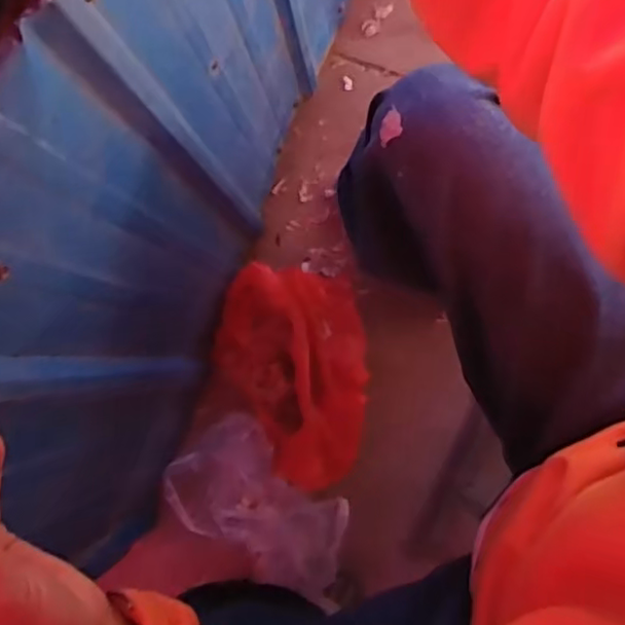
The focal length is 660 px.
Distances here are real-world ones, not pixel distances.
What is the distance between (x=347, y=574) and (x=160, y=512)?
0.923 ft

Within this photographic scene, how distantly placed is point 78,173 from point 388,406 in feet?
1.945

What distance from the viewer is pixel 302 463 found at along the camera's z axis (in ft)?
2.880

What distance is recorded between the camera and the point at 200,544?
0.930m

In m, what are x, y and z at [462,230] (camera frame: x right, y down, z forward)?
(0.106, -0.058, 0.467)

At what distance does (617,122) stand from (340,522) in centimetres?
70.1

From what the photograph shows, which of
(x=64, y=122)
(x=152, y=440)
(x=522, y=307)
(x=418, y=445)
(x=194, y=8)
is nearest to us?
(x=64, y=122)

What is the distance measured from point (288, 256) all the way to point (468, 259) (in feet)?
1.683

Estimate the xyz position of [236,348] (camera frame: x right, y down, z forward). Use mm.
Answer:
(-107, 52, 931)

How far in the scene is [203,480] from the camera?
899mm

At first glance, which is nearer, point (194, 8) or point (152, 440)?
point (194, 8)

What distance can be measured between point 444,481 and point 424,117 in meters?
0.595

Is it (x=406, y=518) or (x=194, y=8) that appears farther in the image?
(x=406, y=518)

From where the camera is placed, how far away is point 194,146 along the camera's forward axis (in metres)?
0.614

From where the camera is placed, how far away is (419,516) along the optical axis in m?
0.909

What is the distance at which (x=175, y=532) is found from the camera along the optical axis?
0.934m

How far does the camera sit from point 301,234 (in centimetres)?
96.8

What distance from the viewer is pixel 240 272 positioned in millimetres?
926

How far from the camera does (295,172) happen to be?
0.969 meters

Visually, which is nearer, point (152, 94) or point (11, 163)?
point (11, 163)

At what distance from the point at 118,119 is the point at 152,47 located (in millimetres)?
65

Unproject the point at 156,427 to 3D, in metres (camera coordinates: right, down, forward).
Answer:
(-0.196, 0.144, 0.829)

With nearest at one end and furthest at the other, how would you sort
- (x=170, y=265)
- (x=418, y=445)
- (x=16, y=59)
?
(x=16, y=59) → (x=170, y=265) → (x=418, y=445)
